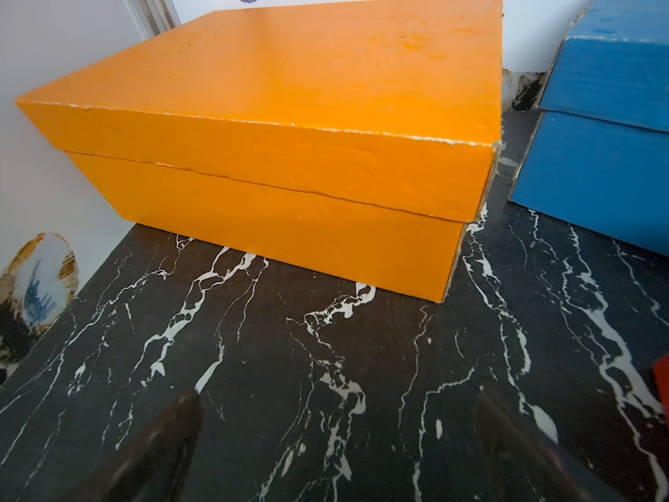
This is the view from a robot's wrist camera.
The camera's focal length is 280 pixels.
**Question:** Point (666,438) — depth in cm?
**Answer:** Its depth is about 13.4 cm.

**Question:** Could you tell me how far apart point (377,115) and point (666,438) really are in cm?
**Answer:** 20.4 cm or so.

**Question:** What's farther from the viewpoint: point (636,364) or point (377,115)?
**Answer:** Point (636,364) is the more distant one.

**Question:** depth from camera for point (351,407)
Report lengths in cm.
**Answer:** Approximately 16.2 cm.

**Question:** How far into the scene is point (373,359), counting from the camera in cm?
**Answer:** Roughly 17.8 cm.

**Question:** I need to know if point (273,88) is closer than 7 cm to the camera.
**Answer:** no

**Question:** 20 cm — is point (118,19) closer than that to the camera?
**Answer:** no

